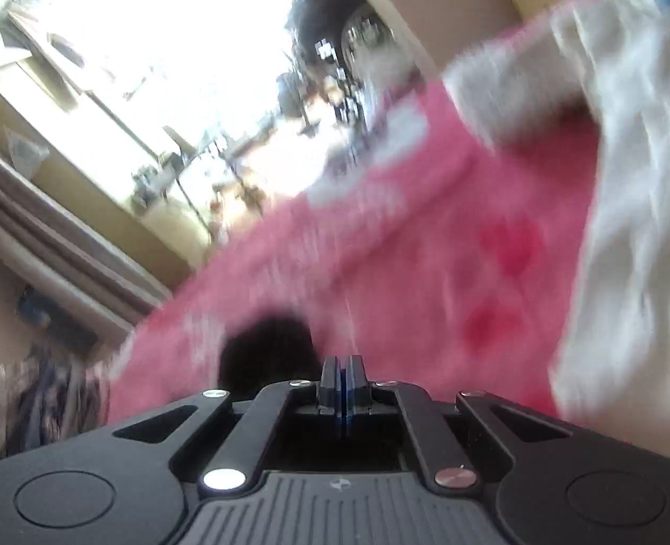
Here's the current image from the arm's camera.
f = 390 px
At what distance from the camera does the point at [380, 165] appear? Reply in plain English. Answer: Close to 17.5 in.
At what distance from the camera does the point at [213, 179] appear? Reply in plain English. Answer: Close to 91.3 in.
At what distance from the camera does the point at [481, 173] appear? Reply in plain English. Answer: Close to 13.0 in.
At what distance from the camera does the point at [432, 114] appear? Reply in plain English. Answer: Close to 17.4 in.
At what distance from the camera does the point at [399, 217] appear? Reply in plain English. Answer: Close to 14.4 in.
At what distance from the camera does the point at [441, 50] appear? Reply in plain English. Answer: Close to 42.9 in.
